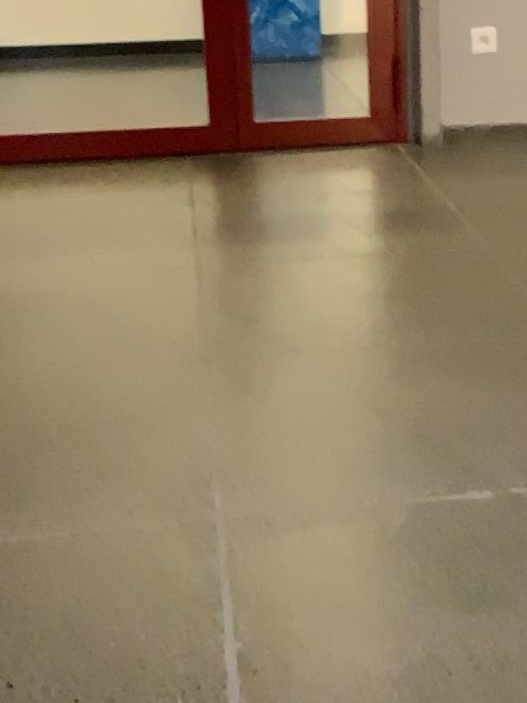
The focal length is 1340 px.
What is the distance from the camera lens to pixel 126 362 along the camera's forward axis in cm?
266

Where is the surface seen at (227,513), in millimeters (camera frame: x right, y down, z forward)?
(-53, 239, 2013)

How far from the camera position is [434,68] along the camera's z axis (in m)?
4.48

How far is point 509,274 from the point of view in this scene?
10.1 ft

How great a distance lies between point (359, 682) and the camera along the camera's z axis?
158cm

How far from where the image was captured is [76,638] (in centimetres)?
171

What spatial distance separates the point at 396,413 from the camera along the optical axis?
234cm

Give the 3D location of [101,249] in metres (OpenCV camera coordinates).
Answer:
(-0.42, -0.26, 3.48)

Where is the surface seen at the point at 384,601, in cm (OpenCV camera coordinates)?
(16, 32, 175)

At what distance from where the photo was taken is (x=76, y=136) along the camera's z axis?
15.0ft

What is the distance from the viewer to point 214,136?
454cm

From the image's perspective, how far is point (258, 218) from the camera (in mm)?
3705
